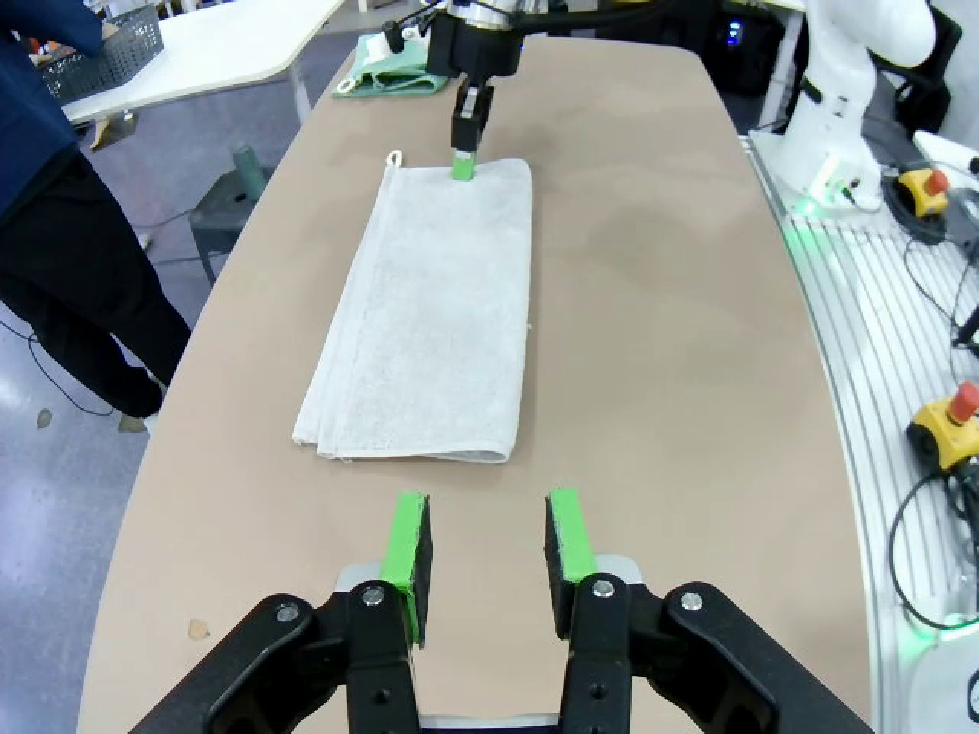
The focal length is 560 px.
How broad is the cream towel? (in centimetres)

Roughly 17.5 cm

Given the cream towel and the basket, return the one closer to the camera.

The cream towel

